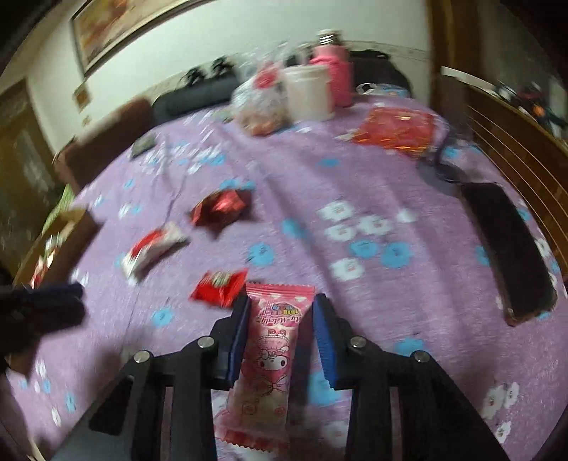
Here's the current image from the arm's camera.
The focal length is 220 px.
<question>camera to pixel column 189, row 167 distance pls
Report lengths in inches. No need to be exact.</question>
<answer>12 inches</answer>
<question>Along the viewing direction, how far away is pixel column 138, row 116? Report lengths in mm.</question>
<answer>1260 millimeters</answer>
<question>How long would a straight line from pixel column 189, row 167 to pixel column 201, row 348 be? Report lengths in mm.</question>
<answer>294 millimeters</answer>
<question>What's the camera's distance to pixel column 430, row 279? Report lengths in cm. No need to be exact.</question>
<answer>13 centimeters</answer>
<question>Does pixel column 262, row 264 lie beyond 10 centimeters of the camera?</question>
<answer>yes</answer>
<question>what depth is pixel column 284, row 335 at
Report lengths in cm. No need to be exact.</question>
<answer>10 centimeters</answer>
